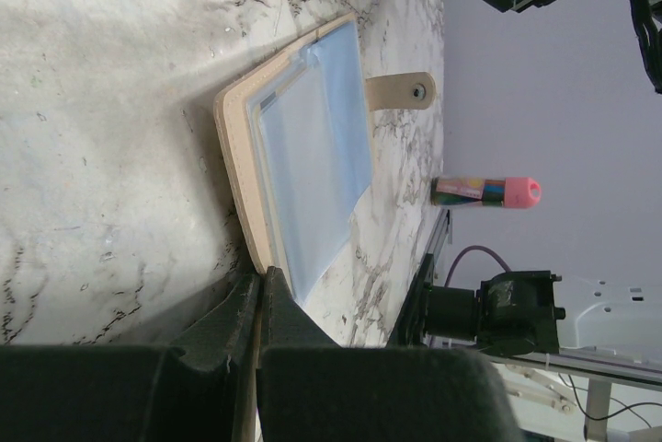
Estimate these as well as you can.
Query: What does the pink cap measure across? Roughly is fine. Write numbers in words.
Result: two inches
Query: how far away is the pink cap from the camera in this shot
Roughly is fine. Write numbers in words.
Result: twenty-one inches
